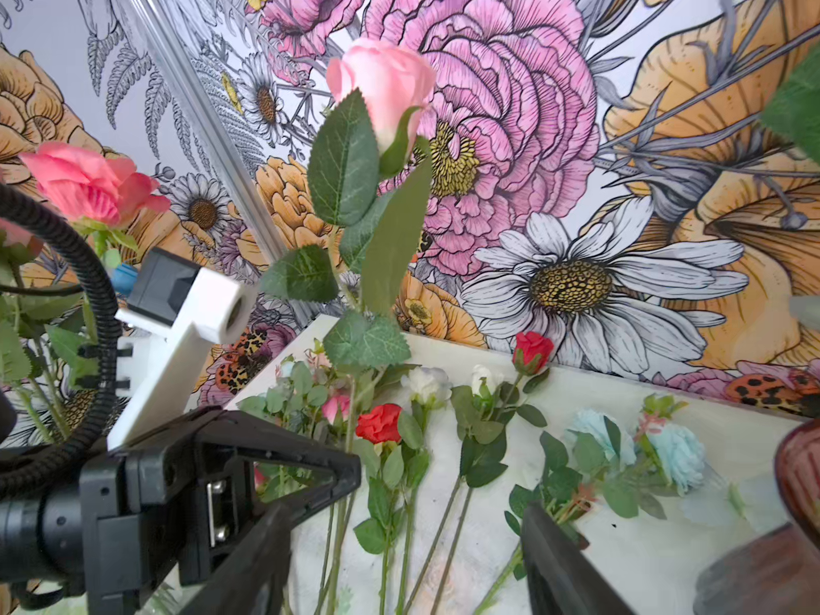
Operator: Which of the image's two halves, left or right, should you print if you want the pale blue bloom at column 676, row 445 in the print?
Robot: Right
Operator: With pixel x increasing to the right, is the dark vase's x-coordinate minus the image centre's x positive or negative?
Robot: Positive
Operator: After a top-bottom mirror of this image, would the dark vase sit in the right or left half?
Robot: Right
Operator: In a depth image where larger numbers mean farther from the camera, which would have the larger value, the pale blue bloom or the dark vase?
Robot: The pale blue bloom
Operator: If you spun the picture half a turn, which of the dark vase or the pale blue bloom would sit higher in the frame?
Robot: The dark vase
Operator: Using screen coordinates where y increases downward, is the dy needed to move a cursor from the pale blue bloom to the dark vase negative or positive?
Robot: Positive
